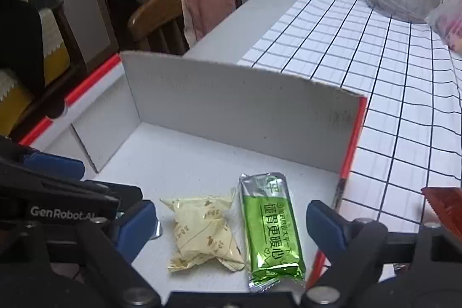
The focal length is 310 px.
Input: Please check if the green foil bar packet located at (272, 242)'s width goes beyond 3 cm.
A: Yes
B: No
Output: A: Yes
Input: How far into the scene is the green foil bar packet located at (272, 242), counting from the camera?
A: 25.4 cm
B: 4.5 cm
C: 14.2 cm
D: 8.0 cm
Output: A: 25.4 cm
